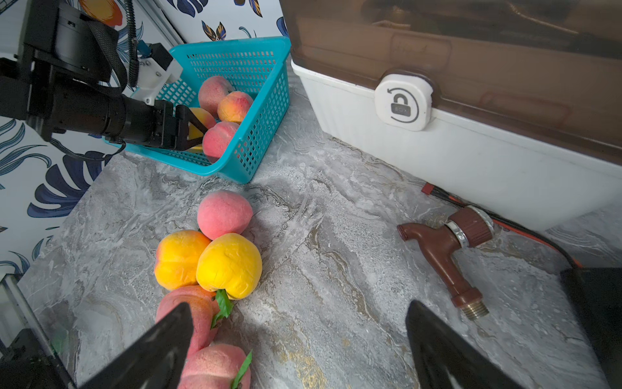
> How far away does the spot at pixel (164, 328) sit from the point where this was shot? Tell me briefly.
Roughly 7.7 cm.
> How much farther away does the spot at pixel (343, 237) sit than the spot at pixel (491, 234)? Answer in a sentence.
It's 7.9 cm deeper.
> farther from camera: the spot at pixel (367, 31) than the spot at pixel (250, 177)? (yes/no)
no
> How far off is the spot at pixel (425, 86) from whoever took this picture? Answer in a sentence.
It's roughly 17.0 cm from the lens.
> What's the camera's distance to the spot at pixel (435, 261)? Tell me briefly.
Approximately 23.9 cm.
